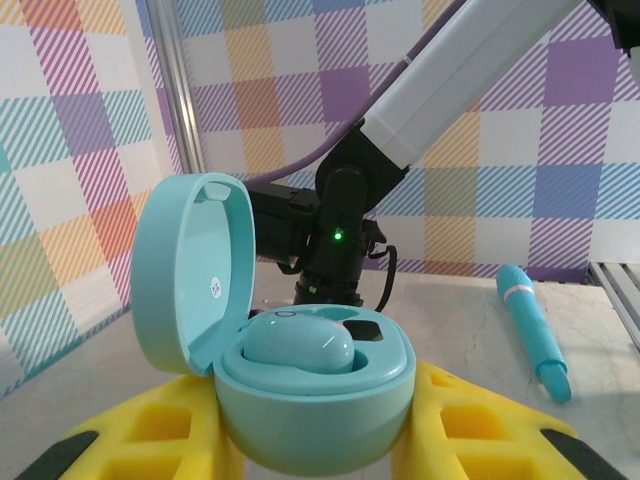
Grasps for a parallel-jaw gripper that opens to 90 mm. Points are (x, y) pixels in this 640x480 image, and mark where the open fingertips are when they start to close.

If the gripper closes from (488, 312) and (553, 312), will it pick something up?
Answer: Yes

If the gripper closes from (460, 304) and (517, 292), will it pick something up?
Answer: No

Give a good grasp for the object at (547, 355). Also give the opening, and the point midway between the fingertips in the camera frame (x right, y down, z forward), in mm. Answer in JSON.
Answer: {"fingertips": [[500, 339], [555, 320]], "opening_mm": 86, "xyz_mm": [264, 109, 480]}

